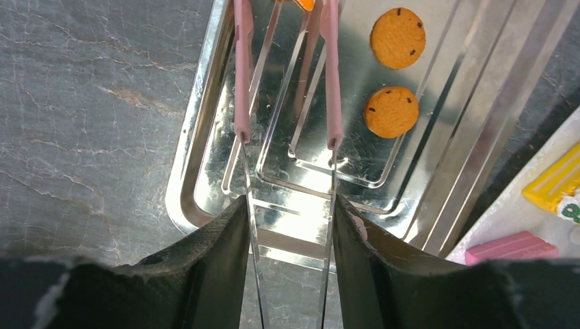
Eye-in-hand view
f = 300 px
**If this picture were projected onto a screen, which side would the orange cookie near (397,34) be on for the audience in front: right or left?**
right

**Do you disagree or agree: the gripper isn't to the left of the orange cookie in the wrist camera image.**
disagree

